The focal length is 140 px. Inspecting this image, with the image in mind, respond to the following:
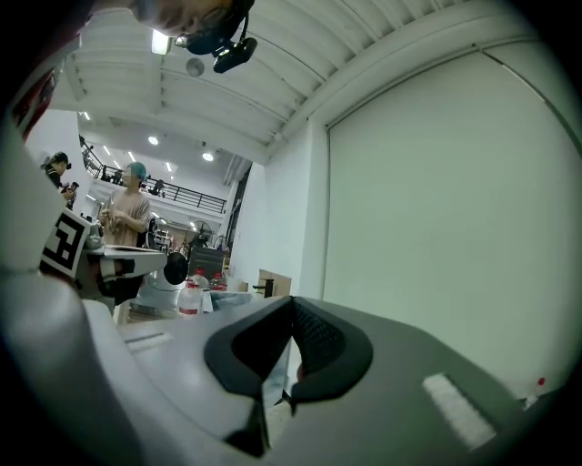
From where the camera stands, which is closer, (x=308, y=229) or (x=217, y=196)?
(x=308, y=229)

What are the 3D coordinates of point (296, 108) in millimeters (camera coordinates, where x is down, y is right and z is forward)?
(-1481, 51, 1373)

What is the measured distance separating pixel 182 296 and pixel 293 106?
2.479 m

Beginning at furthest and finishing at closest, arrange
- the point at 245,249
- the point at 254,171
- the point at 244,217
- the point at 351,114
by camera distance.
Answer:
the point at 254,171
the point at 244,217
the point at 245,249
the point at 351,114

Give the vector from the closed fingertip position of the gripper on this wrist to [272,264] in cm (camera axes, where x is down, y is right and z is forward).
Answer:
(26.1, -17.5, 108.7)

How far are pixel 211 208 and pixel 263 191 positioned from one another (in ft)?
17.894

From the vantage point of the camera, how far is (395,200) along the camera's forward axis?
65.4 centimetres

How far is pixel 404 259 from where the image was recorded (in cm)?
56.0

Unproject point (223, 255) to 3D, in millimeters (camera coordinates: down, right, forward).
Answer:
(387, -1025, 1883)

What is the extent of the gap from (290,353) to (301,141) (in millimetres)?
1856

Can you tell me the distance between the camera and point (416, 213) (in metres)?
0.547

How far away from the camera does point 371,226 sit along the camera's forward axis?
0.749 meters

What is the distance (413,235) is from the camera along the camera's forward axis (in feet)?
1.796

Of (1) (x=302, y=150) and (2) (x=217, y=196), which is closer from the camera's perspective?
(1) (x=302, y=150)

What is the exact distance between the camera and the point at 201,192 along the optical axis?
5823 mm

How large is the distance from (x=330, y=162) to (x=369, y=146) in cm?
39.2

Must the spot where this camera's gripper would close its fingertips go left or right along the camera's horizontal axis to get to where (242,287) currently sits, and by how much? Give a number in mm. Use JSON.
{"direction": "left", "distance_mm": 666}

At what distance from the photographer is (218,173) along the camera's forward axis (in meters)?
5.964

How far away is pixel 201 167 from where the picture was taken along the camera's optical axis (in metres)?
5.413

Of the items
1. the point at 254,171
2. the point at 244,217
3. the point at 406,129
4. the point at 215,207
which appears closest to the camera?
the point at 406,129

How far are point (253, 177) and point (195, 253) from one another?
1885mm

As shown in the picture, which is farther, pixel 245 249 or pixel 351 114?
pixel 245 249

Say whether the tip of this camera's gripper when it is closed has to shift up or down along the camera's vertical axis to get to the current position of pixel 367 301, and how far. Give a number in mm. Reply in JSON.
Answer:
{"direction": "down", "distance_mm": 349}

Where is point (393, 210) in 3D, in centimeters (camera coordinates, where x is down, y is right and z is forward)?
(-10.1, 55.2, 65.5)

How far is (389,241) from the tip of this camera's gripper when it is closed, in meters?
0.749

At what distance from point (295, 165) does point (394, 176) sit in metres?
0.896

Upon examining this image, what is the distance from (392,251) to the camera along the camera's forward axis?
62.0 centimetres
